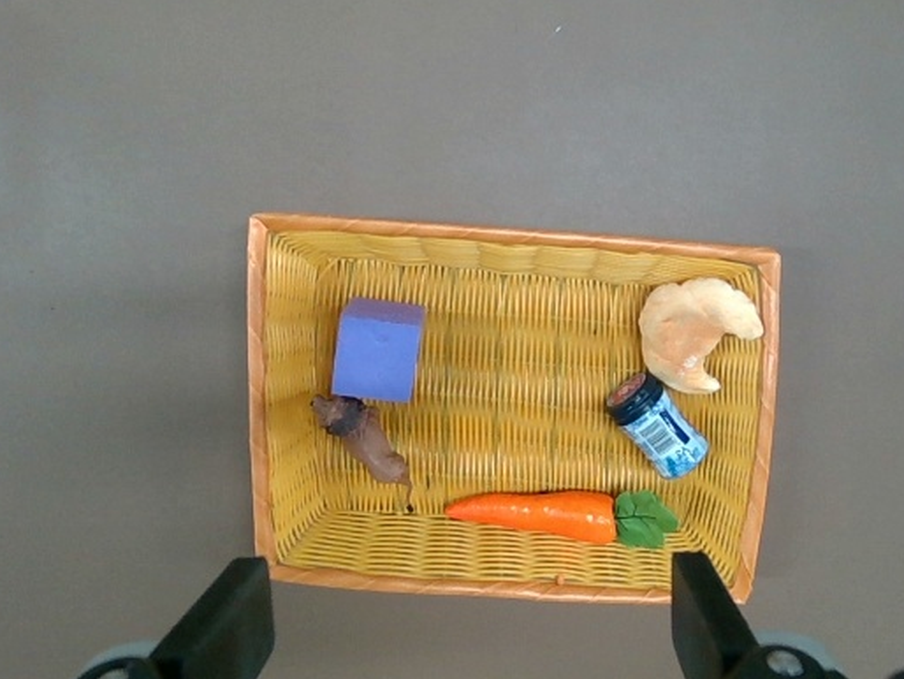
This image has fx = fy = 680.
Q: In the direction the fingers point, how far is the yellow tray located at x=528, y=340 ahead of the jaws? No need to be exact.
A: 41 centimetres
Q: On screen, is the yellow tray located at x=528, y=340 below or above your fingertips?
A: above
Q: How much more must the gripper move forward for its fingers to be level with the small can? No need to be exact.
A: 37 centimetres
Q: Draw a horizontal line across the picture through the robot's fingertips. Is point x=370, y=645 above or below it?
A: below
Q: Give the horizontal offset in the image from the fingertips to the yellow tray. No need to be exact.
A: right 2 centimetres
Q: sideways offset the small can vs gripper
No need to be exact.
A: right 11 centimetres
